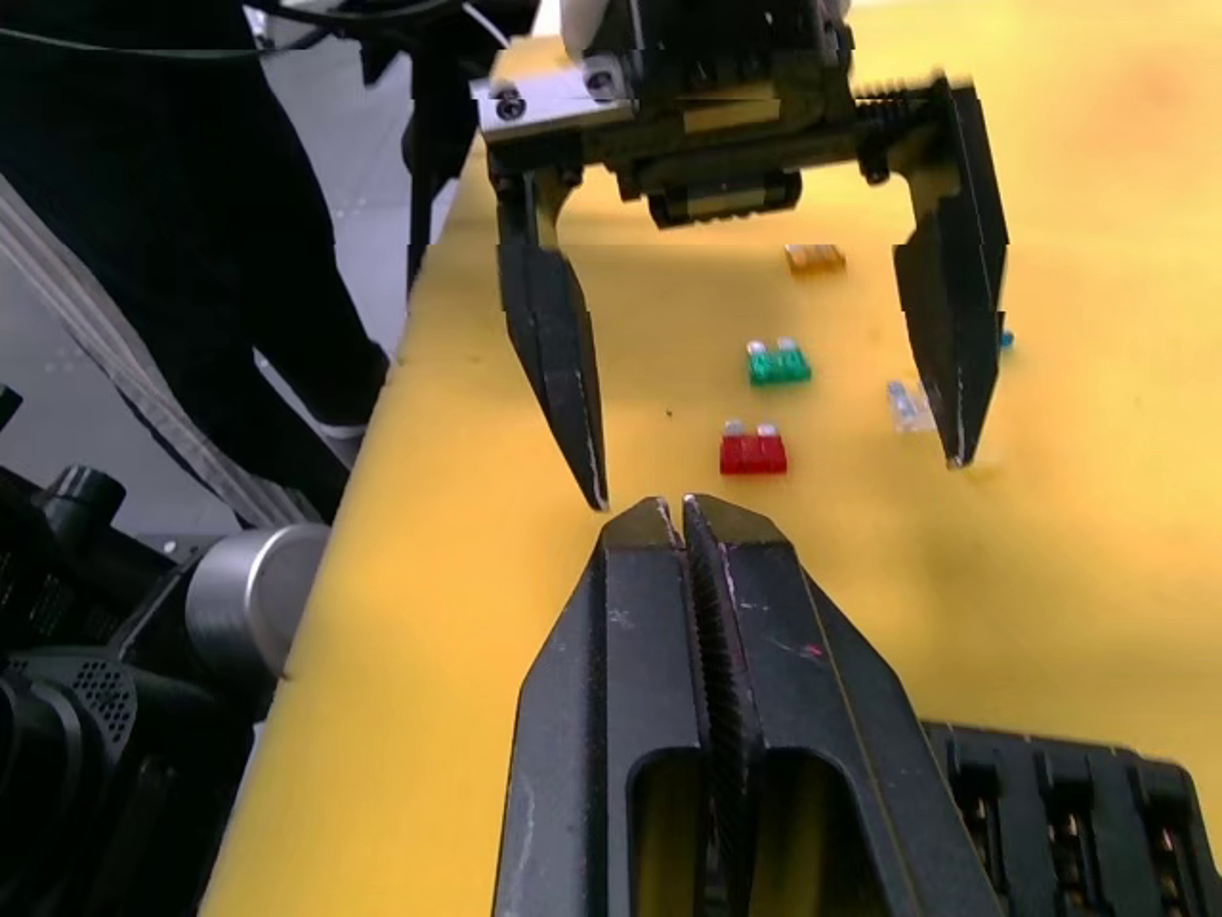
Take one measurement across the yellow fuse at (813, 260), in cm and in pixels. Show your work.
Actual size ≈ 1.9 cm
Opposite edges: (787, 260), (844, 260)
Size in pixels = 844 − 787 = 57 px
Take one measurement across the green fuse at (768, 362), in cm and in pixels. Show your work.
Actual size ≈ 1.8 cm
Opposite edges: (747, 364), (806, 360)
Size in pixels = √((806 − 747)² + (364 − 360)²) = 59 px
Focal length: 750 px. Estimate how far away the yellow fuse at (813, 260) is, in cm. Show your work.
Distance from the camera = focal length × actual size ÷ size in pixels = 750 × 1.9 ÷ 57 = 25.0 cm
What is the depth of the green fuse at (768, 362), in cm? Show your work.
Distance from the camera = focal length × actual size ÷ size in pixels = 750 × 1.8 ÷ 59 = 22.9 cm
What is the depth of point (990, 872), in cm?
12.3
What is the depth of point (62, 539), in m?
0.425
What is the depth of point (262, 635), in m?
0.330
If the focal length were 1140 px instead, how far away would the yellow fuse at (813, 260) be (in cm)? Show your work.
Distance from the camera = focal length × actual size ÷ size in pixels = 1140 × 1.9 ÷ 57 = 38.0 cm
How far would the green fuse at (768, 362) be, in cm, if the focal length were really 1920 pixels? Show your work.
Distance from the camera = focal length × actual size ÷ size in pixels = 1920 × 1.8 ÷ 59 = 58.6 cm
